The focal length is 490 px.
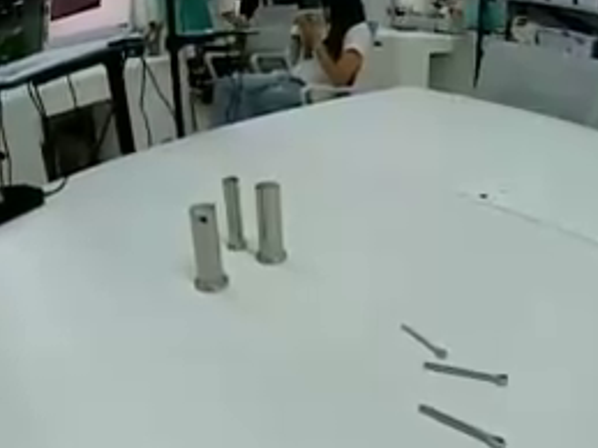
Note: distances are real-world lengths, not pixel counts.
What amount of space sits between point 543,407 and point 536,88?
0.983 metres

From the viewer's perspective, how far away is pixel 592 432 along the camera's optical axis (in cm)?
22.0

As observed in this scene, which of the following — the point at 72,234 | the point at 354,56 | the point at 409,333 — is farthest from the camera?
the point at 354,56

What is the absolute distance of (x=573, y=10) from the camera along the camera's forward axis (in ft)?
13.680

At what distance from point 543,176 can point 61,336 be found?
1.969 feet

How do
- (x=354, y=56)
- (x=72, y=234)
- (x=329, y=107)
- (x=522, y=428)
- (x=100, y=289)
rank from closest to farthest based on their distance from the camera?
(x=522, y=428), (x=100, y=289), (x=72, y=234), (x=329, y=107), (x=354, y=56)

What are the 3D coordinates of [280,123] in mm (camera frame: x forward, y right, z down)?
(846, -31, -177)

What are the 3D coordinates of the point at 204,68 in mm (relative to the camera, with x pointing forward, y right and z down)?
(3115, -613, -1057)

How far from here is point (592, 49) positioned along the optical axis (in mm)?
4108

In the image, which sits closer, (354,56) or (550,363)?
(550,363)

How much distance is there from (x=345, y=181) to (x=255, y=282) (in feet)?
0.773

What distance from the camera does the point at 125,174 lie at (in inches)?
24.93

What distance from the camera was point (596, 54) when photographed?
4082mm

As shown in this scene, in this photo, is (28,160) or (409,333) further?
(28,160)

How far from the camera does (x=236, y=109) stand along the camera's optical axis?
7.181 feet

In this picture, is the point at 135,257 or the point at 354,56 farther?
the point at 354,56

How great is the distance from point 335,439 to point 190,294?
0.173 metres

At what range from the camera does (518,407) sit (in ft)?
0.801

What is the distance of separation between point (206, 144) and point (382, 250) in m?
0.413

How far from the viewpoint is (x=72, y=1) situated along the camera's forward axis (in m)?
0.840

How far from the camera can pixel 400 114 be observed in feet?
2.985

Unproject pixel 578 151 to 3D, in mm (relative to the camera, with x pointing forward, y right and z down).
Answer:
(740, 478, -142)

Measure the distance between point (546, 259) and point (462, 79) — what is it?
387.0 centimetres
